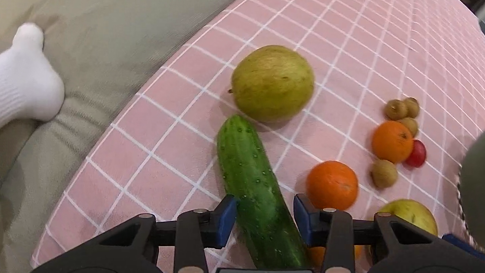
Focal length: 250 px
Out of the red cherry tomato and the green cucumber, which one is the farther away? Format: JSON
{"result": "red cherry tomato"}

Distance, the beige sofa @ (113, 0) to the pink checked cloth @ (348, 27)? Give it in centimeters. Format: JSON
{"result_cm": 33.4}

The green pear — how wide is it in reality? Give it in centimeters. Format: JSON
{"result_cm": 6.3}

